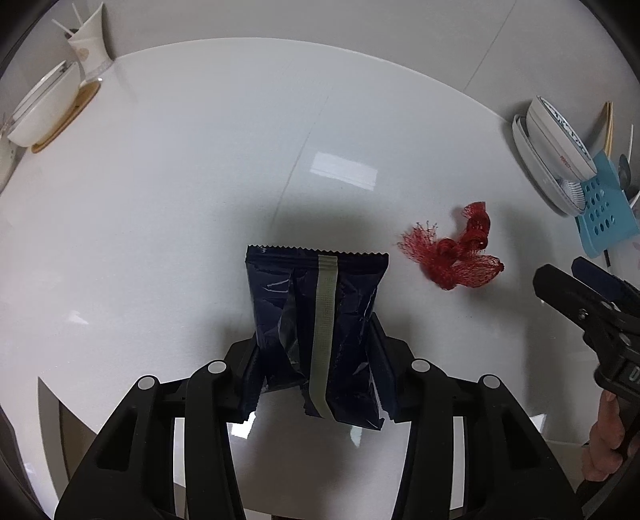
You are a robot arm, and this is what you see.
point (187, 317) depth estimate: 14 centimeters
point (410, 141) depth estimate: 22 centimeters
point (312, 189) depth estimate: 18 centimeters
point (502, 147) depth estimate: 25 centimeters
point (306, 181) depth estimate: 18 centimeters
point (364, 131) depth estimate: 21 centimeters
